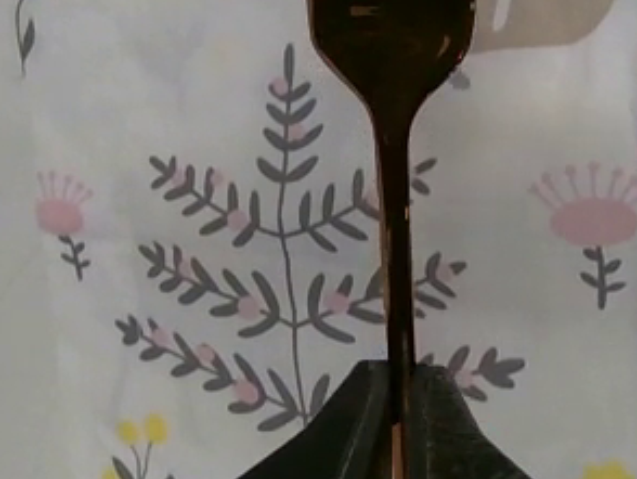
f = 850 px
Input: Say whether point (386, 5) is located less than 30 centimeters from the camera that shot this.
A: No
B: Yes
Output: B
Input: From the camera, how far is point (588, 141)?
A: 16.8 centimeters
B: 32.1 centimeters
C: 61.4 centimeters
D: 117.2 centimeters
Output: A
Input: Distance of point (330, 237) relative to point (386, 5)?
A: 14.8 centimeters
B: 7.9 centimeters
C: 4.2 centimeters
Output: B
